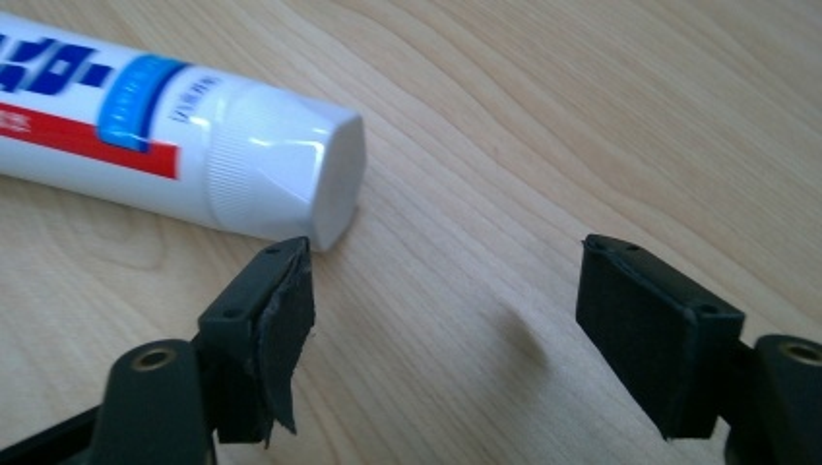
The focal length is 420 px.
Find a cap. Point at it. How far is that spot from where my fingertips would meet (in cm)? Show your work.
Where the fingertips would meet: at (443, 256), depth ≈ 11.2 cm
Cap: at (284, 175), depth ≈ 9.6 cm
Ahead = object depth − fingertip depth = 9.6 − 11.2 = -1.6 cm
Right of the fingertips ≈ -3.8 cm
Down from the fingertips ≈ -1.9 cm
Straight-line distance = √(ahead² + right² + down²) = √((-1.6)² + (-3.8)² + (-1.9)²) = 4.5 cm
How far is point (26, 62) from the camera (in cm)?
10.3
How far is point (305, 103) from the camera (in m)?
0.102
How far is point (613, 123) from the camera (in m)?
0.157
